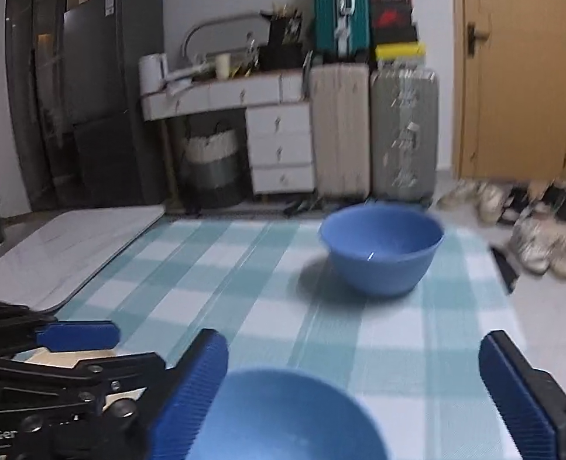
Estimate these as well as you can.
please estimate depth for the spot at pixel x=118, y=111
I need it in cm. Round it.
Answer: 195 cm
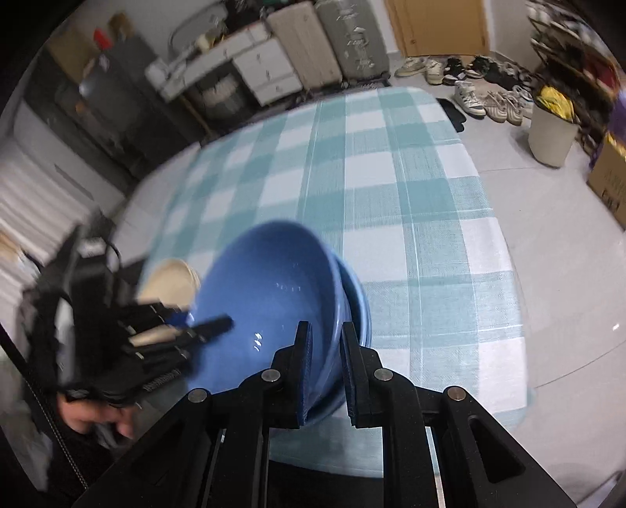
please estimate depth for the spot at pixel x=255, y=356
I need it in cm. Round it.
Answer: 22 cm
